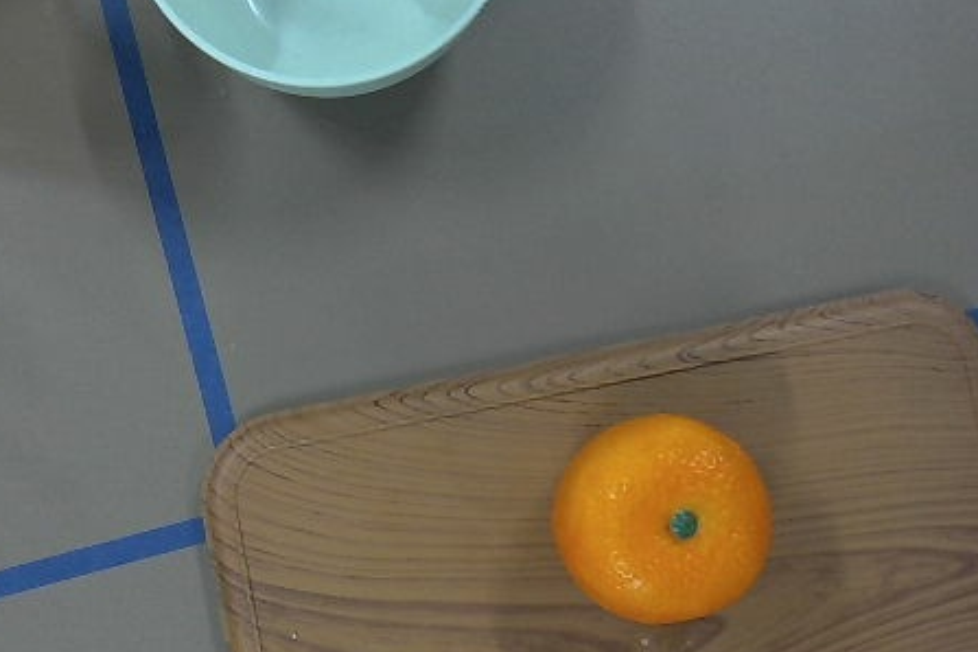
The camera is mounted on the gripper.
Prompt: For a two-finger grasp, how wide is the orange, in inches?
Response: 2.8 in

